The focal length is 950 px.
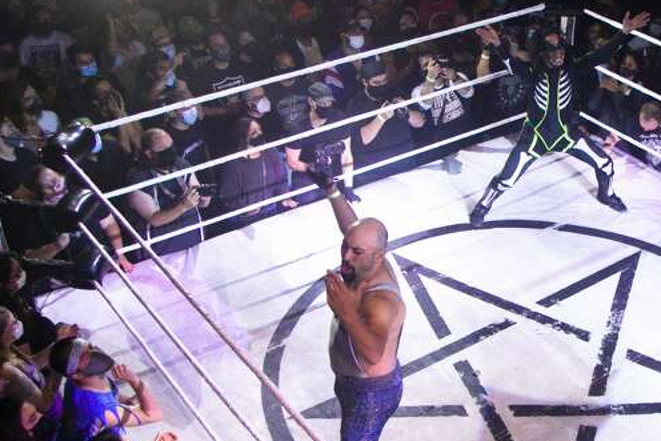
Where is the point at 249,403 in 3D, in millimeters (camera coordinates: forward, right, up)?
(5313, -427, -1001)

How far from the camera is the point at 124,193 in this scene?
6.22 metres

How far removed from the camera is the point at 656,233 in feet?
21.2

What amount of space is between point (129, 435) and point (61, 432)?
0.92 metres

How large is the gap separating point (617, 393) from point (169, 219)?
298cm

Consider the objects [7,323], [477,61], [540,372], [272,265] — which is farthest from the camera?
[477,61]

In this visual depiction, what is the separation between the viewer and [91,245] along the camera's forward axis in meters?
5.39

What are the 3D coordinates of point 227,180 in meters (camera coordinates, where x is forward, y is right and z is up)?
(6.70, -0.67, 0.26)

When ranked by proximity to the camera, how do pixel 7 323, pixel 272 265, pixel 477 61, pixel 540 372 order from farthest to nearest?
pixel 477 61, pixel 272 265, pixel 540 372, pixel 7 323

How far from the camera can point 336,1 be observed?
31.4ft

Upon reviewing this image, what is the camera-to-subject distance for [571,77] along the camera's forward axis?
6439 millimetres

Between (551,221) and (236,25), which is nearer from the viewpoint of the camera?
(551,221)

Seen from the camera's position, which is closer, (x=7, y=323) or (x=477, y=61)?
(x=7, y=323)

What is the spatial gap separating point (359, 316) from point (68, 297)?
2926 millimetres

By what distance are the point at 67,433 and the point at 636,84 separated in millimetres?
4578

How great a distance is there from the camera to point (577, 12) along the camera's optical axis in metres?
6.51

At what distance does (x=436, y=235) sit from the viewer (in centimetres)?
666

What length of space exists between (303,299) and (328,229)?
2.72ft

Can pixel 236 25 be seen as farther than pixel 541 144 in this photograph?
Yes

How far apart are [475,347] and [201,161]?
7.76 feet

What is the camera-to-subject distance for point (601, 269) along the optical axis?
613cm

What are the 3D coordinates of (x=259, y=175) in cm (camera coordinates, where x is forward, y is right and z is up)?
(673, -46, 30)

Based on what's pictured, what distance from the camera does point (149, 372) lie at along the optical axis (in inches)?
222
